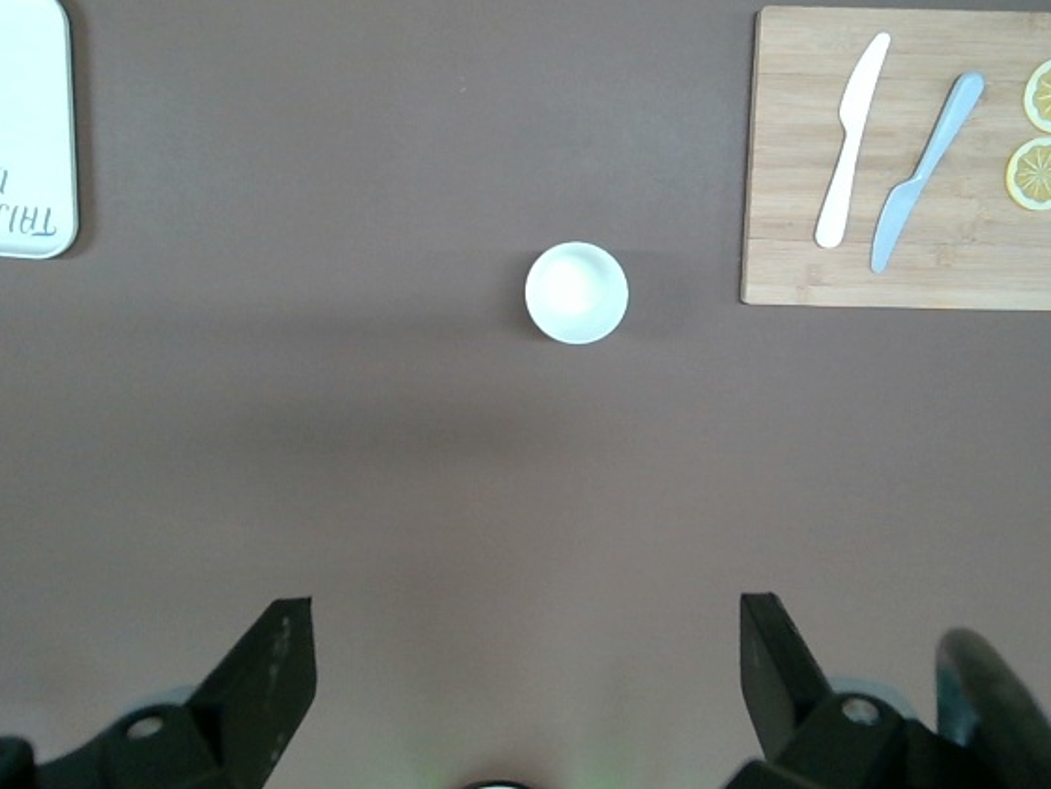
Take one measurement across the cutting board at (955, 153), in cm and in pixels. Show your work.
Real size ≈ 24.0 cm
Opposite edges: (952, 306), (959, 11)
Size in pixels = √((959 - 952)² + (306 - 11)²) = 295 px
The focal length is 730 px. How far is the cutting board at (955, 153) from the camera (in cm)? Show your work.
Depth = focal length × real size / size in pixels = 730 × 24.0 / 295 = 59.4 cm
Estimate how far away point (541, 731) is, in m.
0.693
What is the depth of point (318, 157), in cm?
60.2
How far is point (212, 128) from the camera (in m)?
0.597
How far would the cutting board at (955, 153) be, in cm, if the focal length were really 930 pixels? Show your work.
Depth = focal length × real size / size in pixels = 930 × 24.0 / 295 = 75.7 cm
